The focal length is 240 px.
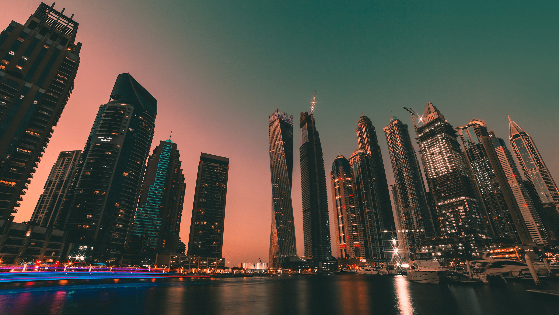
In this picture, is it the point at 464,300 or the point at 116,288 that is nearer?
the point at 464,300

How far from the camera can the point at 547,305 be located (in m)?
42.8

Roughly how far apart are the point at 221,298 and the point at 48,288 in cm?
5077

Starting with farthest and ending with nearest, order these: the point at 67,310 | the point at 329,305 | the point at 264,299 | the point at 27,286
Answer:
the point at 27,286, the point at 264,299, the point at 329,305, the point at 67,310

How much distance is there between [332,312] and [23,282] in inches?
3958

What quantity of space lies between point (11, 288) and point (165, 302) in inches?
1969

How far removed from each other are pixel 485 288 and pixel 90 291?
369 ft

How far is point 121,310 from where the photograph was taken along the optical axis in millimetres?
39125

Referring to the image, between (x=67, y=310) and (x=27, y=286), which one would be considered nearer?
(x=67, y=310)

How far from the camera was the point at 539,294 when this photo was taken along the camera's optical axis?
181 ft

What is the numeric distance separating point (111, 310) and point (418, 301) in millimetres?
58679

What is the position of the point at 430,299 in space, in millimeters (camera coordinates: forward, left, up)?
(52344, -33046, -31038)

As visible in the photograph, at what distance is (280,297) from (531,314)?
4713 cm

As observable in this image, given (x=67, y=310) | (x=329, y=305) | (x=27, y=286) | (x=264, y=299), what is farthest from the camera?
(x=27, y=286)

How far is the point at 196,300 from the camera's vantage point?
5434cm

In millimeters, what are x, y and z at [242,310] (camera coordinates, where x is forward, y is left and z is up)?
(41250, 6369, -26444)

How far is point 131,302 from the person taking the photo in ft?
158

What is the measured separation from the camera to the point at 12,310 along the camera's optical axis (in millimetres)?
36000

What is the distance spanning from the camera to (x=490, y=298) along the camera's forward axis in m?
51.8

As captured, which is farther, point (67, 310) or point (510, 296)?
point (510, 296)

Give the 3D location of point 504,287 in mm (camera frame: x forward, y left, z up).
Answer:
(71125, -66998, -38535)

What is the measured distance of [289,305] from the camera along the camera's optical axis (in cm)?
4844

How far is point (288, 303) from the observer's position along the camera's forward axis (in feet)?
166
